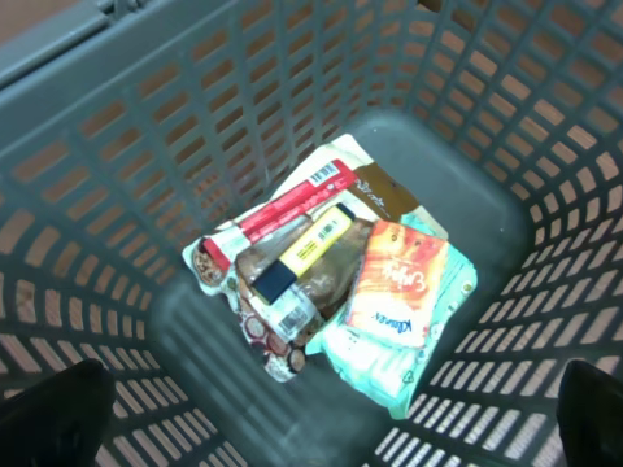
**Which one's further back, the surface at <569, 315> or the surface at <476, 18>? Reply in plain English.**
It would be the surface at <476, 18>.

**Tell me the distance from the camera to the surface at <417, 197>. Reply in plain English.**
It's 445 mm away.

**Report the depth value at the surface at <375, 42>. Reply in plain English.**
368 mm.

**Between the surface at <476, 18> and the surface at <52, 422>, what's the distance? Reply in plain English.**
Straight line: 376 mm.

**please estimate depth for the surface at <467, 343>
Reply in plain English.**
362 mm, roughly.

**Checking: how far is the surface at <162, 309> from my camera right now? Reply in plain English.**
It's about 389 mm away.

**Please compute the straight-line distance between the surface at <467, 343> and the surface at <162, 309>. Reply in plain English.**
Roughly 274 mm.

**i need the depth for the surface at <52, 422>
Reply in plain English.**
Its depth is about 78 mm.

